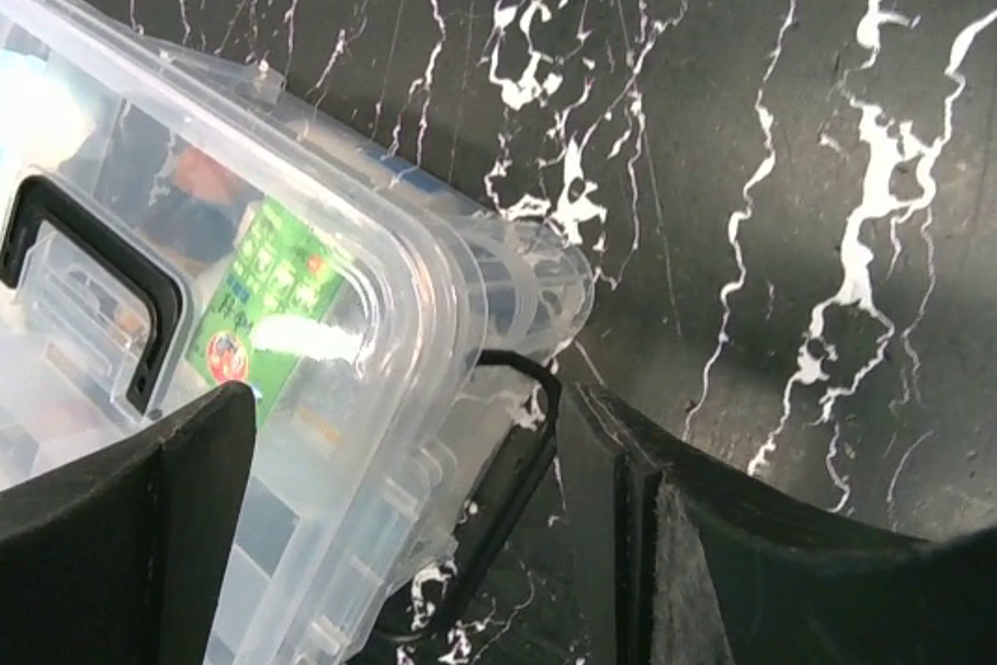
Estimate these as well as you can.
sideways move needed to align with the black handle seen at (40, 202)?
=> left by 0.11 meters
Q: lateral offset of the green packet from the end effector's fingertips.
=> left by 0.03 meters
